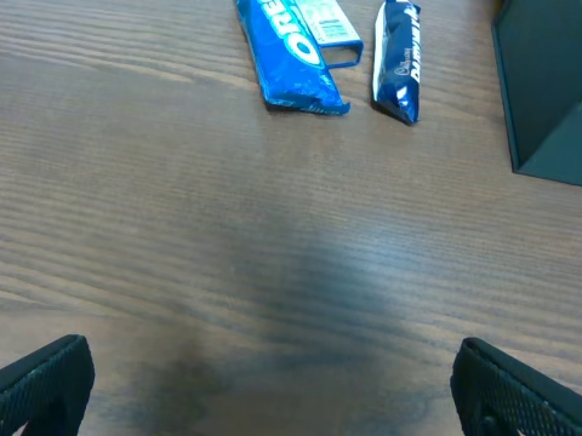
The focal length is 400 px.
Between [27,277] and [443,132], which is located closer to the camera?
[27,277]

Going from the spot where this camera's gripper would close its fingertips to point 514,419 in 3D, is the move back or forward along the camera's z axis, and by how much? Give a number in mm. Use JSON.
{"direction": "back", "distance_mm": 20}

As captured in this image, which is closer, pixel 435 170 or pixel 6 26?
pixel 435 170

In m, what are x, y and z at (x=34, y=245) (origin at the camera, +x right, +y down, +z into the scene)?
(-0.141, 0.015, 0.208)

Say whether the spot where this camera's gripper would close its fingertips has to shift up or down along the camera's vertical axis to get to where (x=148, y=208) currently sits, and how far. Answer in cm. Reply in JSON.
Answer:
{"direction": "up", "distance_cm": 3.9}

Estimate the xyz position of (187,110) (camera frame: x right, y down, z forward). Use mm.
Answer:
(-73, -75, 273)

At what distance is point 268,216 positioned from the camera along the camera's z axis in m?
0.231

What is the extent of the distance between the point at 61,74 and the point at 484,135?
0.313 metres

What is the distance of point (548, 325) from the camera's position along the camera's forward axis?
0.689 feet

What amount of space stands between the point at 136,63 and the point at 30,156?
109 millimetres

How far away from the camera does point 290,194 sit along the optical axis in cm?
24.2

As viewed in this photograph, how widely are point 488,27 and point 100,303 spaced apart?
0.387 meters

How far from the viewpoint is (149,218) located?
22.4 centimetres

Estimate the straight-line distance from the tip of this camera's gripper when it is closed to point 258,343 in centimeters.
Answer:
10.0

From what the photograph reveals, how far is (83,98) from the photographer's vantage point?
0.272 metres

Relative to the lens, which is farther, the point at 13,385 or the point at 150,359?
the point at 150,359

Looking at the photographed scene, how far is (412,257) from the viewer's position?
0.738ft

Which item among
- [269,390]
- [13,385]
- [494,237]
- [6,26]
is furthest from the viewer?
[6,26]

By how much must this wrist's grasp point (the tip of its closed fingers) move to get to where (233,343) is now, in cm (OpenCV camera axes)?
(-2.2, 2.7, 9.5)

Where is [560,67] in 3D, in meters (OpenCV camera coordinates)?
(0.160, -0.090, 0.240)

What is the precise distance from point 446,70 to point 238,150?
188 millimetres

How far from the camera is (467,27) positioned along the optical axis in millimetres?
359

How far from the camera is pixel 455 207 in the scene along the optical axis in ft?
0.809

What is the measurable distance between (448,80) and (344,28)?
0.298 ft

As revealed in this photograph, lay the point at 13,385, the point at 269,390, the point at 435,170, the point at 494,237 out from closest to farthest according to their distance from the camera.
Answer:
the point at 13,385
the point at 269,390
the point at 494,237
the point at 435,170

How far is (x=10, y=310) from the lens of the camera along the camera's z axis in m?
0.188

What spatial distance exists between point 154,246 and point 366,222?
0.123 m
